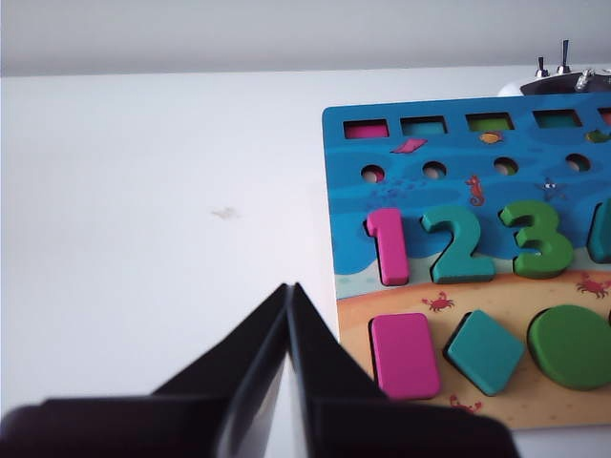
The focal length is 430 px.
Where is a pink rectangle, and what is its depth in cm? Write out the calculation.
Position in the image: (405, 355)
Endpoints: (372, 361), (434, 352)
Size in pixels = √((434 − 372)² + (361 − 352)²) = 63 px
Physical size ≈ 2.4 cm
Depth = focal length × physical size ÷ size in pixels = 430 × 2.4 ÷ 63 = 16.4 cm
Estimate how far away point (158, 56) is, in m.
0.473
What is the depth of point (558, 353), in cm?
16.8
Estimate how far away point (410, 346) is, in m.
0.168
